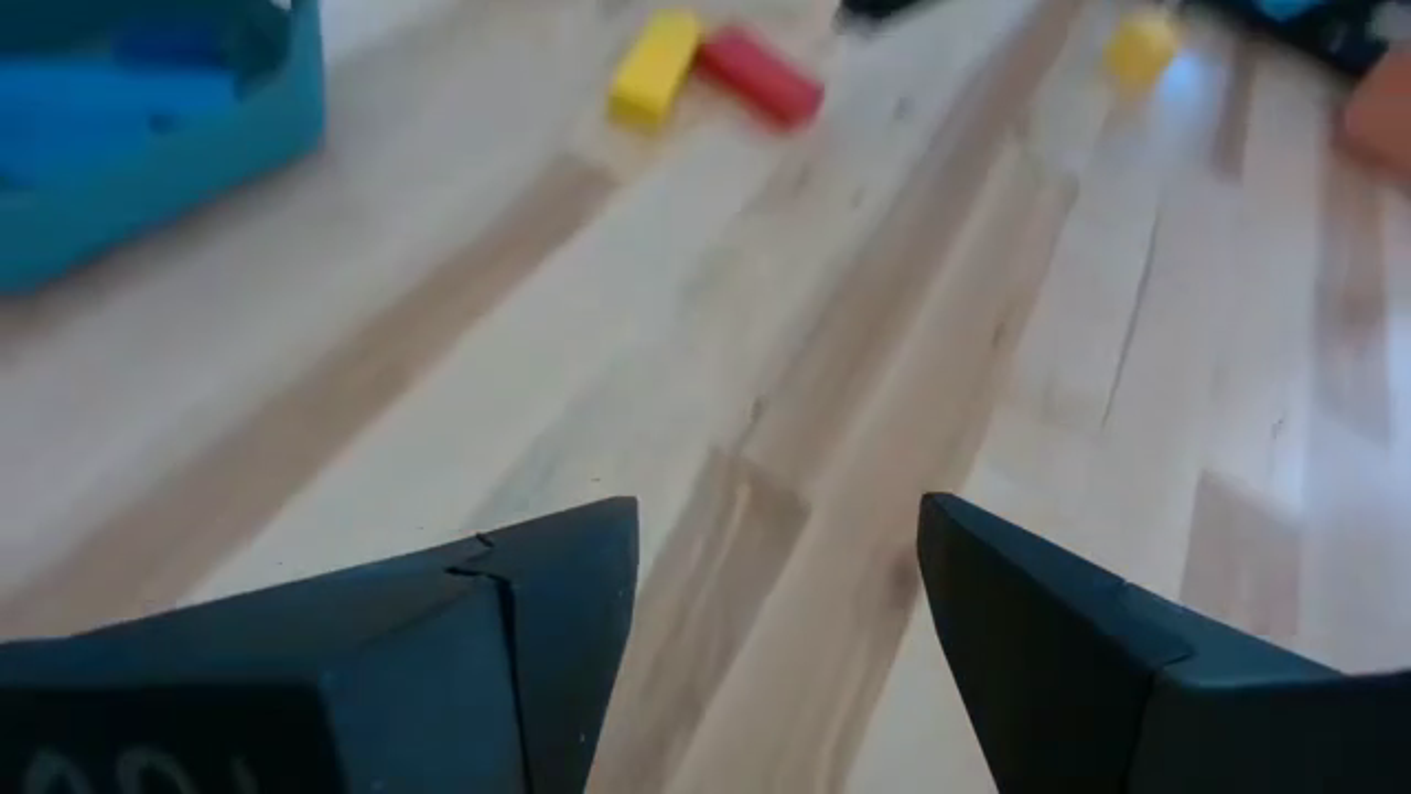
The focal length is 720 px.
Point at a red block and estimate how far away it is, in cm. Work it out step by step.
Pixel: (737, 62)
Opposite edges: (708, 40), (815, 113)
Span in pixels = sqrt((815 - 708)^2 + (113 - 40)^2) = 130 px
True span ≈ 6.3 cm
Depth = focal length * true span / span in pixels = 720 * 6.3 / 130 = 34.9 cm
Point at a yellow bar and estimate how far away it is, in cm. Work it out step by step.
Pixel: (649, 78)
Opposite edges: (626, 53), (685, 78)
Span in pixels = sqrt((685 - 626)^2 + (78 - 53)^2) = 64 px
True span ≈ 2.9 cm
Depth = focal length * true span / span in pixels = 720 * 2.9 / 64 = 32.6 cm
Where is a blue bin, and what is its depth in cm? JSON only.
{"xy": [67, 219], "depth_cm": 20.7}
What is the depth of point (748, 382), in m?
0.26
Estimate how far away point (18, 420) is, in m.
0.20
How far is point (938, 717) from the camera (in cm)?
21.1
